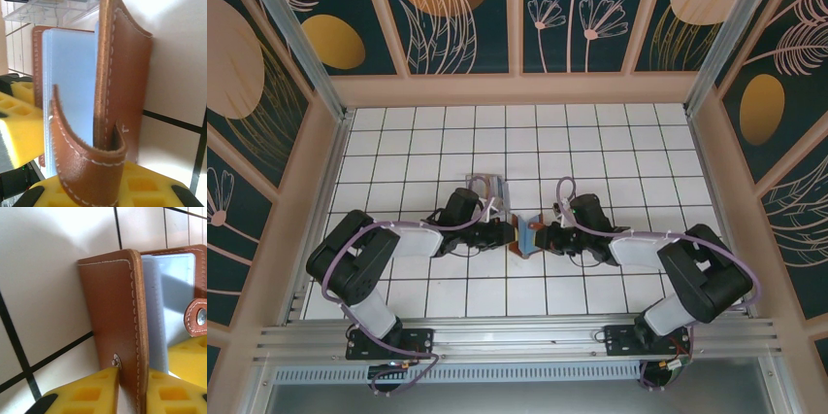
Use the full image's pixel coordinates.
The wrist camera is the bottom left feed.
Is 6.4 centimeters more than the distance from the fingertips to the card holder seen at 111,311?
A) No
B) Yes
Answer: B
